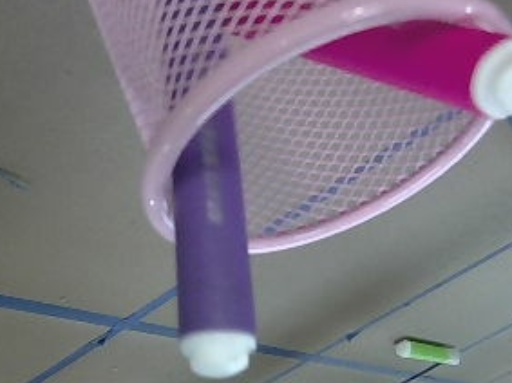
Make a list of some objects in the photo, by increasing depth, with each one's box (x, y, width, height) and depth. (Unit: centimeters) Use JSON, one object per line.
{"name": "purple marker", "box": [174, 103, 83, 275], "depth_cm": 14.2}
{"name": "green marker", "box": [394, 338, 67, 27], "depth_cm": 77.5}

